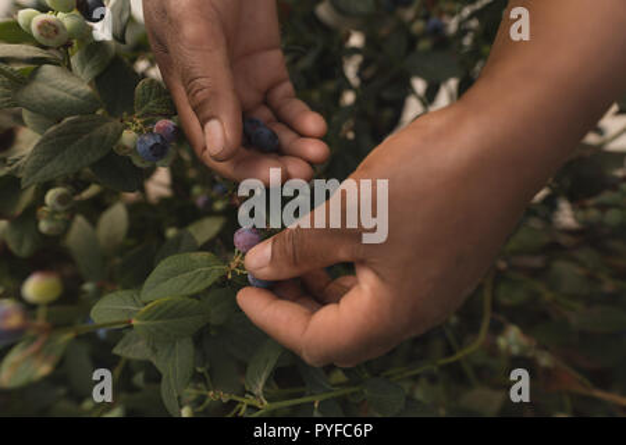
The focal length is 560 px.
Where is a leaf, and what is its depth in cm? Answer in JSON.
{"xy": [71, 148], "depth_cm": 22.9}
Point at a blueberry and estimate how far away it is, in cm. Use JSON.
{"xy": [42, 288], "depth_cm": 19.0}
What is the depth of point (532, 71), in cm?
22.7
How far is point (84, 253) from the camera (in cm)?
30.9
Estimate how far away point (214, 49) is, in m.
0.247
